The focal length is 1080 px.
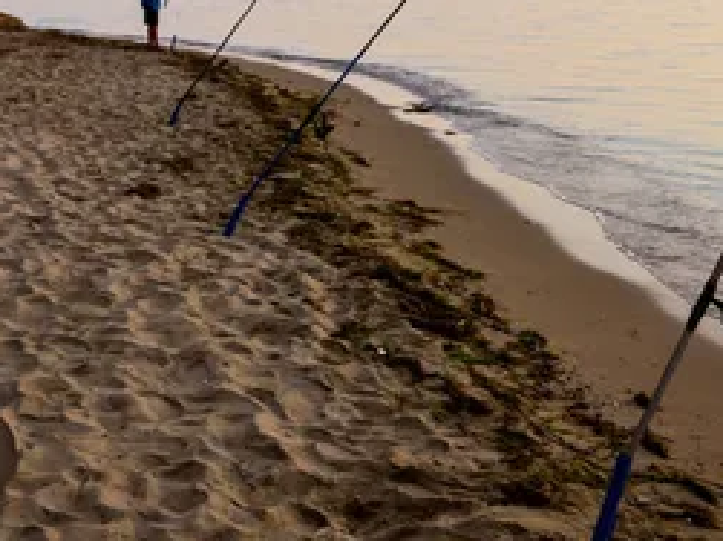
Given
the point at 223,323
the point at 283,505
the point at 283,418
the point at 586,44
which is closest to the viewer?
the point at 283,505

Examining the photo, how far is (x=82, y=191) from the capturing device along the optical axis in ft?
26.1

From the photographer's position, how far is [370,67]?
22.4 metres

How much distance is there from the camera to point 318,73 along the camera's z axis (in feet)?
67.6

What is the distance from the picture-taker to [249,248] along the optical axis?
6.93m

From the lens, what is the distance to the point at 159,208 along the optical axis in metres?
7.70

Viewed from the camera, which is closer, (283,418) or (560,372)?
(283,418)

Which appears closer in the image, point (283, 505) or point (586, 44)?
point (283, 505)

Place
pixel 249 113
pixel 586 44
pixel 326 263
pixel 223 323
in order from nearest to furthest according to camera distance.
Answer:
pixel 223 323, pixel 326 263, pixel 249 113, pixel 586 44

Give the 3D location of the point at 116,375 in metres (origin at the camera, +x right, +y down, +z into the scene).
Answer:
(-1.03, 0.43, 4.79)

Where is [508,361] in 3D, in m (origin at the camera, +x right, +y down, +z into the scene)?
(0.76, 0.46, 5.66)

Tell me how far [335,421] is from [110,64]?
42.1ft

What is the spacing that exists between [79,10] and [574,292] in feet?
112

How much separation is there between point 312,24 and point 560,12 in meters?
11.2

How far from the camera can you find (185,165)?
366 inches

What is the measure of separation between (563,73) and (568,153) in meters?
8.84

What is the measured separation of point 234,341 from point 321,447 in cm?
116

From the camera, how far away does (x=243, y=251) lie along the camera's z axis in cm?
685

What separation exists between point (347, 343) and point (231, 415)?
109 cm

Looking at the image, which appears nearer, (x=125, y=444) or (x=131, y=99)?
(x=125, y=444)

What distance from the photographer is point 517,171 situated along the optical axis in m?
12.0

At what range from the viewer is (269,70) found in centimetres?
1998

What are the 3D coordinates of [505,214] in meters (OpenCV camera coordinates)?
(1.29, -0.51, 9.62)
